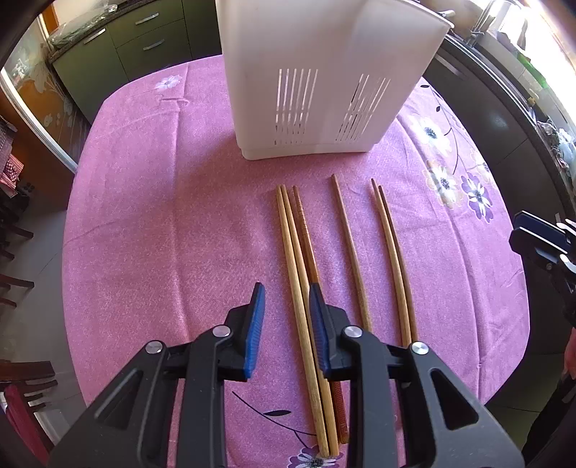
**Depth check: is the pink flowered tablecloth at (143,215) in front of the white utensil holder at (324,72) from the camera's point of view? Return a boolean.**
false

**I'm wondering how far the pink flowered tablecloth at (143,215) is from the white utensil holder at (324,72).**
181mm

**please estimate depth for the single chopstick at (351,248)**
171mm

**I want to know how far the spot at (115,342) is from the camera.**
131mm

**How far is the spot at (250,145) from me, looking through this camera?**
169mm

